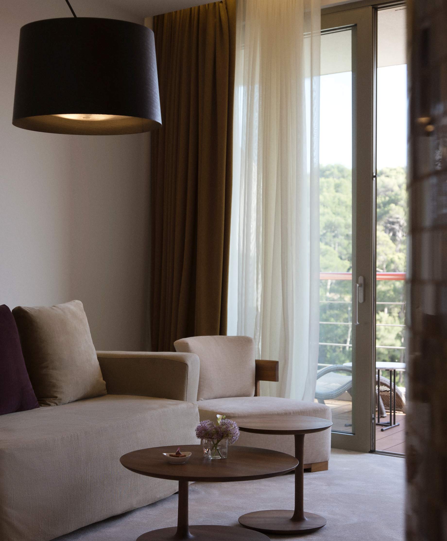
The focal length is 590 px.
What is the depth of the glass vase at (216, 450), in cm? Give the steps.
Opposite edges: (203, 448), (227, 448)
Actual span ≈ 9.5 cm
Apparent span = 227 − 203 = 24 px
Distance = focal length × actual span ÷ apparent span = 590 × 9.5 ÷ 24 = 233.5 cm
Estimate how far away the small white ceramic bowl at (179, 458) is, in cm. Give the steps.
Opposite edges: (163, 455), (191, 453)
Actual span ≈ 10.4 cm
Apparent span = √((191 − 163)² + (455 − 453)²) = 28 px
Distance = focal length × actual span ÷ apparent span = 590 × 10.4 ÷ 28 = 219.1 cm
